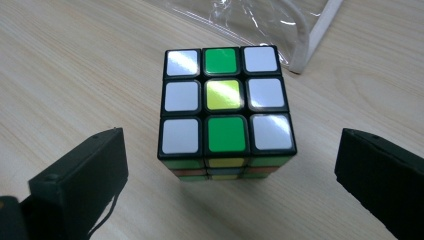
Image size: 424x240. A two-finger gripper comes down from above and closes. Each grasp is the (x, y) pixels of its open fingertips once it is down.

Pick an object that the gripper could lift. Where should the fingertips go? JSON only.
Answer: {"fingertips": [[149, 111], [299, 126]]}

